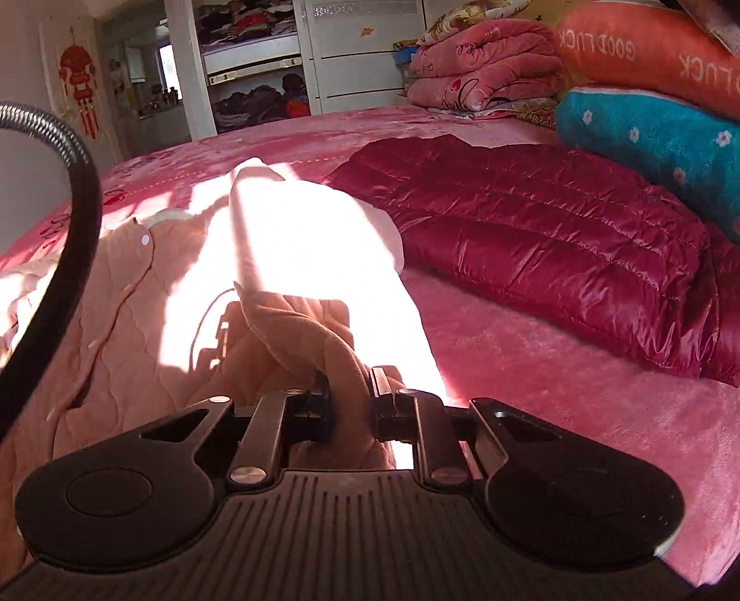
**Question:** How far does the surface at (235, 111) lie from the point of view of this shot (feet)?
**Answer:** 6.8 ft.

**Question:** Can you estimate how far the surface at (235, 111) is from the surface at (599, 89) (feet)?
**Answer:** 7.6 ft.

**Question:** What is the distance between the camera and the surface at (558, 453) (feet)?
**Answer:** 0.2 ft.

